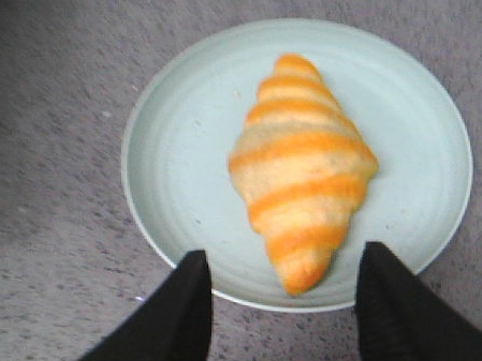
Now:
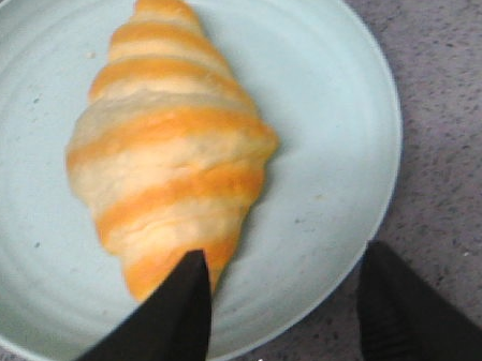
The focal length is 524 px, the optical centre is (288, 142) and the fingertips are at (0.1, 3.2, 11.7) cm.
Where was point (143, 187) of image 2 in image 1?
[290, 184]
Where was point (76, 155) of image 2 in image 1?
[242, 159]
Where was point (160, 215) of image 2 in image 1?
[300, 204]
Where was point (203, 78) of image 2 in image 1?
[332, 116]
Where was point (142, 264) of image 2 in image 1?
[284, 236]
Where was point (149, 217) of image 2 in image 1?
[292, 205]
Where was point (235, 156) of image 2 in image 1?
[352, 171]
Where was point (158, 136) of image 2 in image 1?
[303, 150]
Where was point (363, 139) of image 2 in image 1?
[440, 173]
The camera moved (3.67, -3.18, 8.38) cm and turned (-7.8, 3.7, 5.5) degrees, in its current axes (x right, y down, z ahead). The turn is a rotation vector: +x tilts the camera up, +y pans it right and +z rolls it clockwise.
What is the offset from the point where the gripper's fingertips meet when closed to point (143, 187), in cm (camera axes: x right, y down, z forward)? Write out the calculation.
In image 1: (290, 184)
Lens distortion: small
Corrected for the turn = (290, 184) rotated by (7.8, -3.7, -5.5) degrees = (257, 114)
Shift in x = 257 − 143 = 114 px
Pixels from centre = 257 − 288 = -31 px
Depth = (focal length × move right − pixels from centre × move ahead) ÷ shift = (524 × 3.67 − (-31) × 8.38) ÷ 114 = (1923.08 − (-259.78)) ÷ 114 = 2182.86 ÷ 114 = 19.1 cm
Right of the camera = (x − centre x) × depth ÷ focal length = (143 − 288) × 19.1 ÷ 524 = -5.3 cm
Down from the camera = (y − centre y) × depth ÷ focal length = (187 − 142) × 19.1 ÷ 524 = 1.6 cm
Offset = (right, down, depth) − fingertips = (-5.3, 1.6, 19.1) − (0.1, 3.2, 11.7) = (-5.4, -1.6, 7.4) cm
Is that point where the fingertips would close? no
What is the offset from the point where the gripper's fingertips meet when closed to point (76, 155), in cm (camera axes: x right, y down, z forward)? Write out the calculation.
In image 1: (242, 159)
Lens distortion: small
Corrected for the turn = (242, 159) rotated by (7.8, -3.7, -5.5) degrees = (206, 93)
Shift in x = 206 − 76 = 130 px
Pixels from centre = 206 − 288 = -82 px
Depth = (focal length × move right − pixels from centre × move ahead) ÷ shift = (524 × 3.67 − (-82) × 8.38) ÷ 130 = (1923.08 − (-687.16)) ÷ 130 = 2610.24 ÷ 130 = 20.1 cm
Right of the camera = (x − centre x) × depth ÷ focal length = (76 − 288) × 20.1 ÷ 524 = -8.1 cm
Down from the camera = (y − centre y) × depth ÷ focal length = (155 − 142) × 20.1 ÷ 524 = 0.5 cm
Offset = (right, down, depth) − fingertips = (-8.1, 0.5, 20.1) − (0.1, 3.2, 11.7) = (-8.2, -2.7, 8.4) cm
Is that point where the fingertips would close? no
